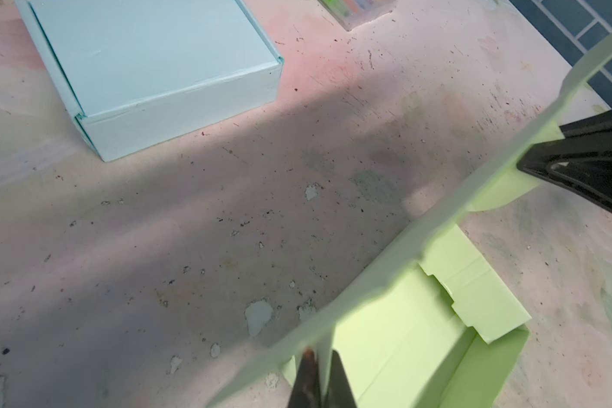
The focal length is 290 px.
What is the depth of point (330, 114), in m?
0.296
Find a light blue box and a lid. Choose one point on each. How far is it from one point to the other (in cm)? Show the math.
Light blue box: pixel (163, 58), depth ~ 21.3 cm
Lid: pixel (140, 44), depth ~ 21.2 cm
Offset in the image plane ~ 1.9 cm
Depth offset = 21.3 - 21.2 = 0.1 cm
Distance = sqrt(offset in the image plane**2 + depth offset**2) = sqrt(1.9**2 + 0.1**2) = 1.9 cm
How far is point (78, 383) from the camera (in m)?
0.162
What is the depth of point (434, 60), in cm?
38.9
